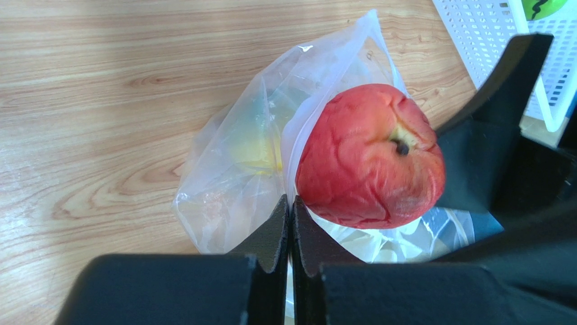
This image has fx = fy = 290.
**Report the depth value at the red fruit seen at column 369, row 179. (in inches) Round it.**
5 inches

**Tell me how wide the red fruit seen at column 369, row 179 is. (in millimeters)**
63 millimeters

